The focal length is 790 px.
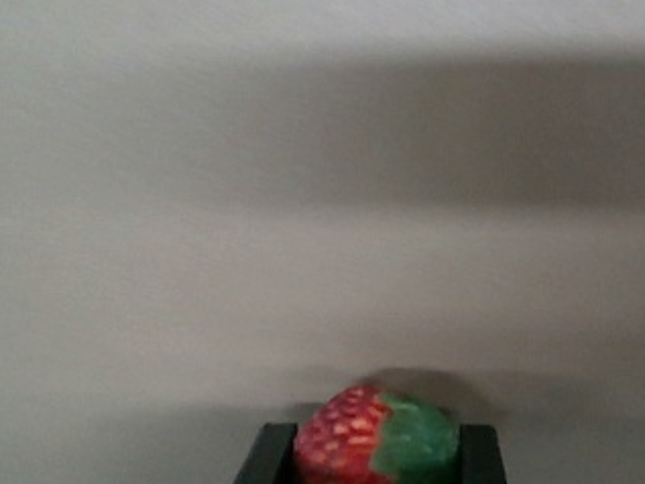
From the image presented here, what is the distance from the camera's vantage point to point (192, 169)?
6.17 inches

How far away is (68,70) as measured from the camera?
0.156 m

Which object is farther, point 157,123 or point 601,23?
point 157,123

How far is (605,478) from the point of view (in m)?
0.156

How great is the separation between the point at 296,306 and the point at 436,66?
55mm

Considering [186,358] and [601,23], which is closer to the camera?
[601,23]

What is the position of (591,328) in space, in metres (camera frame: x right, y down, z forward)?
(0.051, 0.017, 0.147)

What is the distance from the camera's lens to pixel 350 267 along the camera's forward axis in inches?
6.11

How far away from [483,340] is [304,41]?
67mm

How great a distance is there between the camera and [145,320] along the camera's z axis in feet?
0.557

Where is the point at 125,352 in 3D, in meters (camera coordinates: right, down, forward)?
(-0.040, 0.023, 0.173)

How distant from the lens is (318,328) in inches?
6.34

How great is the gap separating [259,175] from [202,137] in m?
0.013

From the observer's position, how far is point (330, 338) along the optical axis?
0.528ft

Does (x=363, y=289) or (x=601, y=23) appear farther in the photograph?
(x=363, y=289)

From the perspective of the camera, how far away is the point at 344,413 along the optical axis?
0.145 m

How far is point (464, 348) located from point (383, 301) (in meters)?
0.018

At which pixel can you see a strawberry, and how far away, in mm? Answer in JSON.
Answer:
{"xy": [373, 480], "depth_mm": 138}
